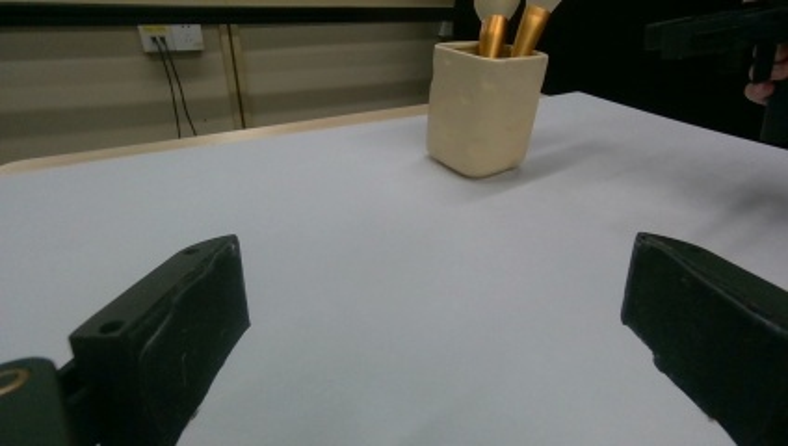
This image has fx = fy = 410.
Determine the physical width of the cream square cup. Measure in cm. 9.8 cm
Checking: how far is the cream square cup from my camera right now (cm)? 34.1 cm
